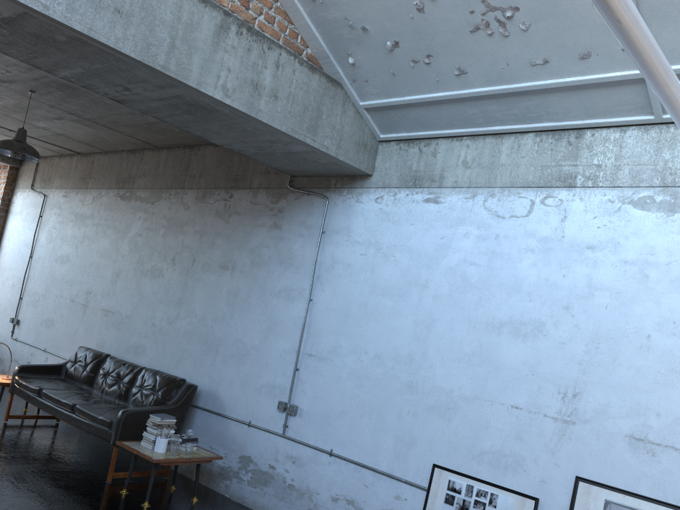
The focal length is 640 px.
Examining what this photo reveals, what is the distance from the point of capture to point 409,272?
18.8 ft

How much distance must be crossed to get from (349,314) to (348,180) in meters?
1.36

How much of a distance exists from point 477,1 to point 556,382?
279cm

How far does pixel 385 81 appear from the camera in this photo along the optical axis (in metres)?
5.55

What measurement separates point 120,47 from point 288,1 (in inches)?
65.2

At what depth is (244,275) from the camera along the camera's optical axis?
7136 millimetres

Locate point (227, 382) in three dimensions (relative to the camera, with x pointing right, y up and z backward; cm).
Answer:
(-122, -139, -695)

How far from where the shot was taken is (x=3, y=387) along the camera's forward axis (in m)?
8.21

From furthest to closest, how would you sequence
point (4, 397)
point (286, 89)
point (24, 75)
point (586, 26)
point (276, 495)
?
point (4, 397) → point (24, 75) → point (276, 495) → point (286, 89) → point (586, 26)

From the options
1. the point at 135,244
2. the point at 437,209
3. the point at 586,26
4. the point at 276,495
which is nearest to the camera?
the point at 586,26

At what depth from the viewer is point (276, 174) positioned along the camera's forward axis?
281 inches

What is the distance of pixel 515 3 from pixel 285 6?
6.36 ft

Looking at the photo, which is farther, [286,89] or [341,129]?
[341,129]

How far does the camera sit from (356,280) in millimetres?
6095

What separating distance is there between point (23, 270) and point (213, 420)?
5655 mm

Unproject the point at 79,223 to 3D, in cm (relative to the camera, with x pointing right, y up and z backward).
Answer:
(-400, 48, -980)

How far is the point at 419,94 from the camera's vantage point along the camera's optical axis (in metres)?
5.49

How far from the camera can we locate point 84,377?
8.02 m

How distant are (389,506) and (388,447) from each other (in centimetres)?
47

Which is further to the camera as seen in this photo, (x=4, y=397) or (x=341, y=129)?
(x=4, y=397)

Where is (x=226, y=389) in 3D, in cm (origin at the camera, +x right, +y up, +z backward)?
(-124, -146, -695)

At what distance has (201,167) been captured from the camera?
26.5ft

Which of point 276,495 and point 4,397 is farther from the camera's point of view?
point 4,397
